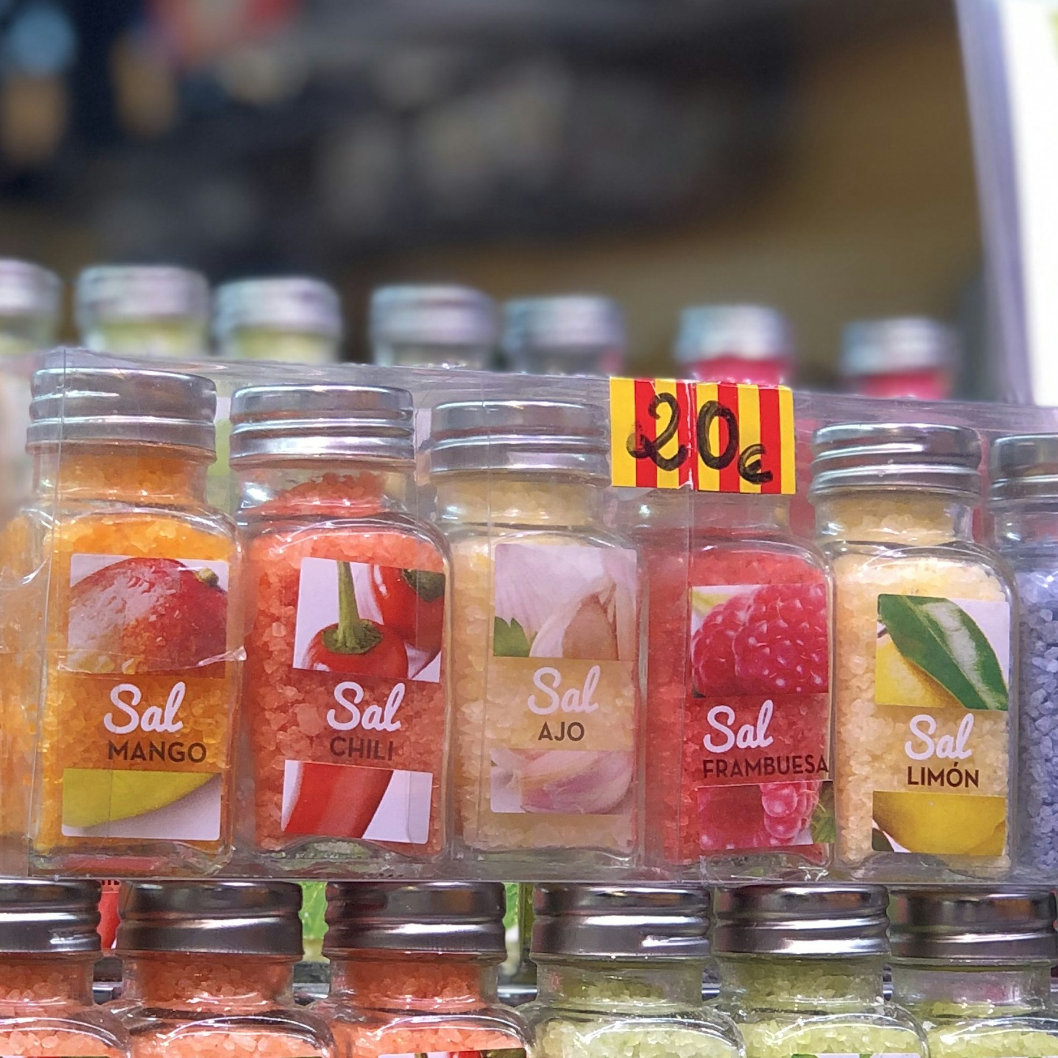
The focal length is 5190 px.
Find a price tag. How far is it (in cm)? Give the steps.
Location: (704, 437)
Edges: (608, 422), (793, 448)
Size in the image = sqrt((793 - 608)**2 + (448 - 422)**2) = 187 px
Physical size ~ 3.6 cm
Distance from the camera = focal length * physical size / size in the image = 5190 * 3.6 / 187 = 99.9 cm
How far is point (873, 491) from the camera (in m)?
1.005
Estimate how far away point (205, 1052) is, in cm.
90.5
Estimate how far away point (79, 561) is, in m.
0.930
